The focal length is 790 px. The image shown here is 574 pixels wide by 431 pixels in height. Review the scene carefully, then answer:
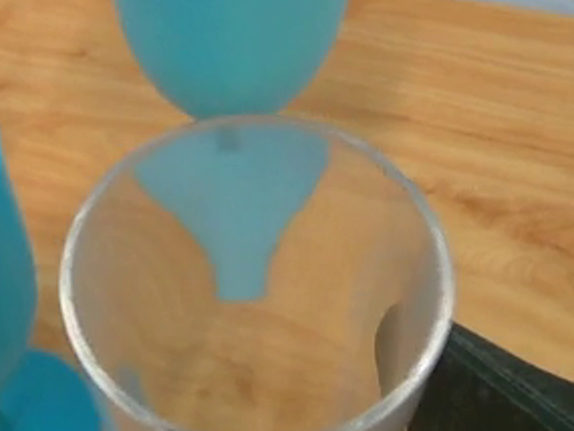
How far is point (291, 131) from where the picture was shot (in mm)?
126

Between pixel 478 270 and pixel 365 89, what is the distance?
112 millimetres

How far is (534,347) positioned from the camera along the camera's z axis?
0.335 m

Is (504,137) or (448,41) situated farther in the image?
(448,41)

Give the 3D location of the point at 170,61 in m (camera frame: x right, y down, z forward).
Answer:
(-0.037, -0.049, 0.246)

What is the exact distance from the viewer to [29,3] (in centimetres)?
43.6

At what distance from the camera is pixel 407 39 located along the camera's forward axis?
42.8 centimetres

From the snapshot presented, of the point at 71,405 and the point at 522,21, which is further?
the point at 522,21

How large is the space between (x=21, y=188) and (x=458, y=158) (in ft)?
0.683

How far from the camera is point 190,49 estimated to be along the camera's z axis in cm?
23.6

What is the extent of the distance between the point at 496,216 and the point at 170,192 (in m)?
0.264

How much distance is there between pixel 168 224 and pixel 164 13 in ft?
0.364

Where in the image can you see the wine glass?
[258,333]

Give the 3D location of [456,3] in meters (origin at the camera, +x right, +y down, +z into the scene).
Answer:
(0.090, -0.115, 0.445)

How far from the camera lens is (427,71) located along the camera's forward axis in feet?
1.366

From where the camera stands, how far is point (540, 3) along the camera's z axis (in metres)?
0.447

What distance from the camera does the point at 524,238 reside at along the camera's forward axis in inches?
14.29

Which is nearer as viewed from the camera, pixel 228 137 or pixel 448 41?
pixel 228 137
